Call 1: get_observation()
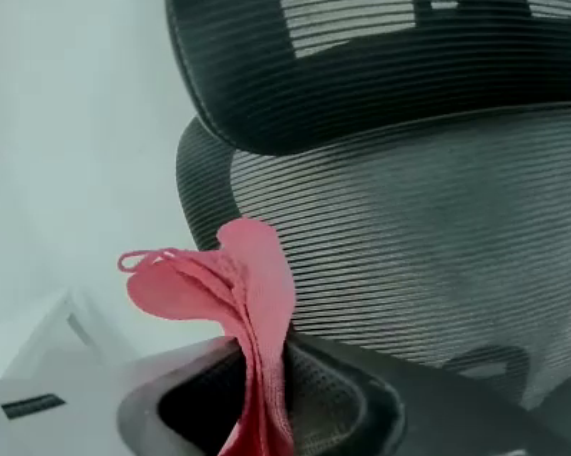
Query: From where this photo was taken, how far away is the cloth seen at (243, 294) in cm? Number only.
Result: 9.4
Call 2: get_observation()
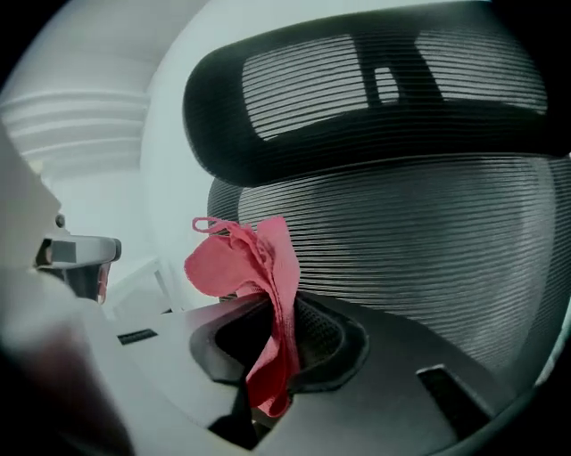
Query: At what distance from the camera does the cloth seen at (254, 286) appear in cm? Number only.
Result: 9.6
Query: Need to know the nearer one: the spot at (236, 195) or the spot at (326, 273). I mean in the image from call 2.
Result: spot at (326, 273)
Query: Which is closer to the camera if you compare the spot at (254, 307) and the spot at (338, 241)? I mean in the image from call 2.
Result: spot at (254, 307)
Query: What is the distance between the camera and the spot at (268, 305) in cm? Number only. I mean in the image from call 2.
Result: 8.5
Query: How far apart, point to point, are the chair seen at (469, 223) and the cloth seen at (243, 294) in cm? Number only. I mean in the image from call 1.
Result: 14.0
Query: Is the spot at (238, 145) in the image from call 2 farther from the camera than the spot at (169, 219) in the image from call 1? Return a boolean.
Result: False
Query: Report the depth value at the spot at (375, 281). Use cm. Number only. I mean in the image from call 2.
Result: 9.1
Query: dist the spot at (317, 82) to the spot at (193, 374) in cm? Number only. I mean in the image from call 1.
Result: 12.3
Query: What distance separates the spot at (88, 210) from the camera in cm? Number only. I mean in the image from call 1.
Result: 39.6
